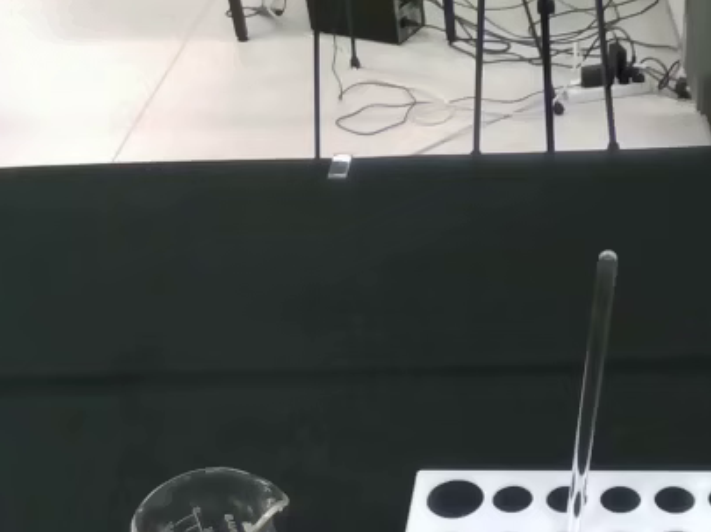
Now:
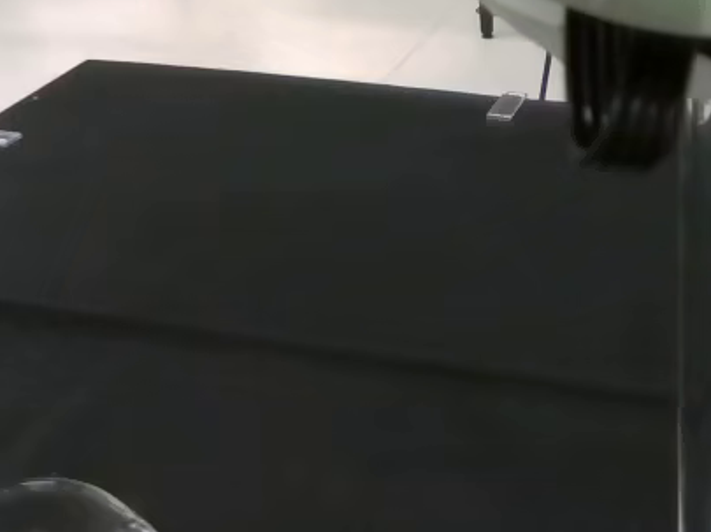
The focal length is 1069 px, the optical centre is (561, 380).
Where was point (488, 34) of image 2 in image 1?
[244, 36]
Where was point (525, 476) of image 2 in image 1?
[432, 428]
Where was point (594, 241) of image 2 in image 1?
[433, 265]
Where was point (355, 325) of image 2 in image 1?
[289, 351]
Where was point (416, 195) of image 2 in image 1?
[298, 249]
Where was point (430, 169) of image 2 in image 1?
[301, 226]
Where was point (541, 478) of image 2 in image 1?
[442, 427]
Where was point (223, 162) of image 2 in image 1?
[141, 243]
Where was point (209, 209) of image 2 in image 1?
[147, 283]
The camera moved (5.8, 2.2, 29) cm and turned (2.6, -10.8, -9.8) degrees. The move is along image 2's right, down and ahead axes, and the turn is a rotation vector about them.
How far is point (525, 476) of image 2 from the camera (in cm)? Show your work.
In image 1: (432, 428)
Lens distortion: small
Without the rotation = (432, 428) rotated by (-2.6, 10.8, 9.8) degrees = (623, 471)
Disparity in x = 623 - 525 = 98 px
Pixels from centre = 623 - 561 = 62 px
Depth = (focal length × move right - pixels from centre × move ahead) / disparity = (1069 × 5.8 - 62 × 29) / 98 = (6200.2 - 1798) / 98 = 4402.2 / 98 = 44.9 cm
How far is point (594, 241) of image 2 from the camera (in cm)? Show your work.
In image 1: (433, 265)
Lens distortion: small
Without the rotation = (433, 265) rotated by (-2.6, 10.8, 9.8) degrees = (652, 311)
Disparity in y = 311 - 241 = 70 px
Pixels from centre = 311 - 380 = -69 px
Depth = (focal length × move down - pixels from centre × move ahead) / disparity = (1069 × 2.2 - (-69) × 29) / 70 = (2351.8 - (-2001)) / 70 = 4352.8 / 70 = 62.2 cm
